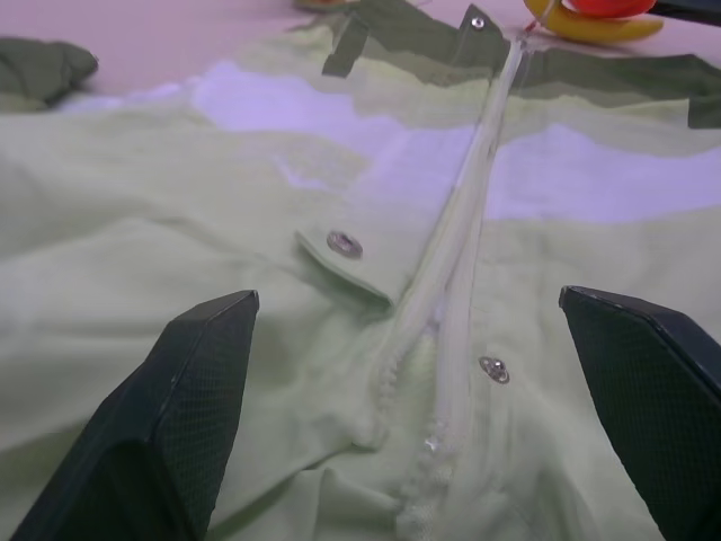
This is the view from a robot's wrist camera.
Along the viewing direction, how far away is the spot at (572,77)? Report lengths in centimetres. 31.0 cm
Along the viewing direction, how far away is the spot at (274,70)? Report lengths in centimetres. 28.9 cm
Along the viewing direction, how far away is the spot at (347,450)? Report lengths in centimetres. 9.8 cm
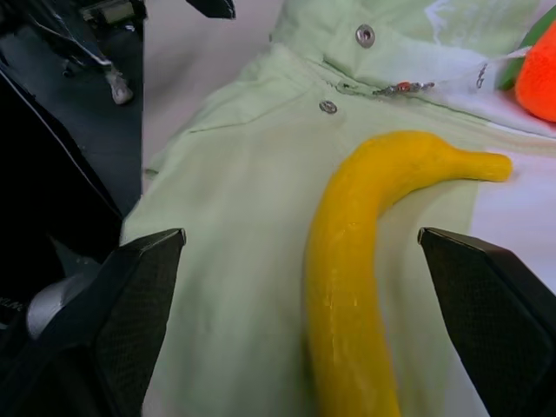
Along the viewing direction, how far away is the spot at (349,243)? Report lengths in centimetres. 11.3 cm
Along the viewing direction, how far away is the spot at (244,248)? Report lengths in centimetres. 13.4 cm
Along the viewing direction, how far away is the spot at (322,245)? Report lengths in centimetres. 11.4 cm
